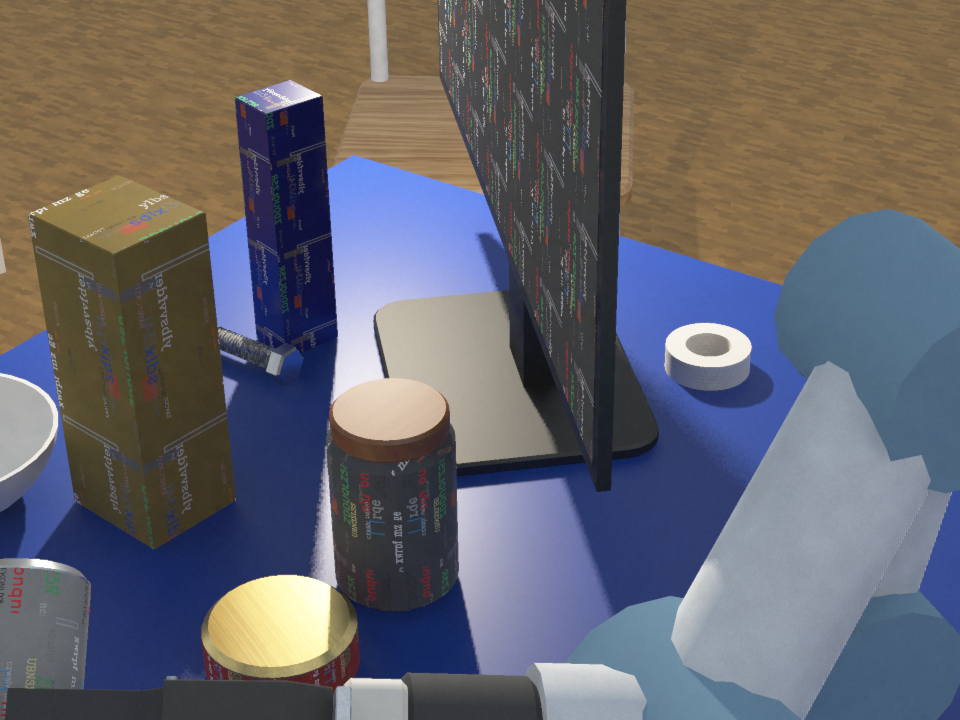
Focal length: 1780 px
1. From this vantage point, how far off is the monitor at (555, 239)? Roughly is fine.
Roughly 0.99m from the viewpoint.
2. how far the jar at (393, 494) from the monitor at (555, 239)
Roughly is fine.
It comes to 0.17m.
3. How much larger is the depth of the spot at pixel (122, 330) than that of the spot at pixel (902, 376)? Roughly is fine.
Around 0.28m, I think.
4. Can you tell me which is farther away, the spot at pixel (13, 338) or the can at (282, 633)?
The more distant is the spot at pixel (13, 338).
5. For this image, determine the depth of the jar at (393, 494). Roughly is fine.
That's 0.98m.
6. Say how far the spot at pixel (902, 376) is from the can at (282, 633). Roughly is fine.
Estimated: 0.39m.
